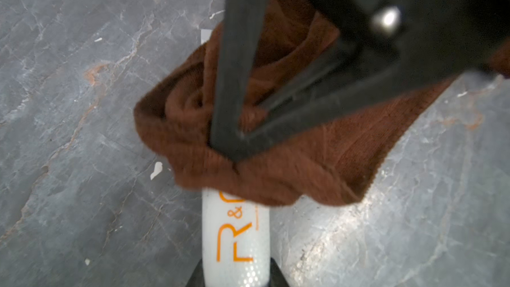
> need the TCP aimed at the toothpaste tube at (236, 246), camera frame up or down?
up
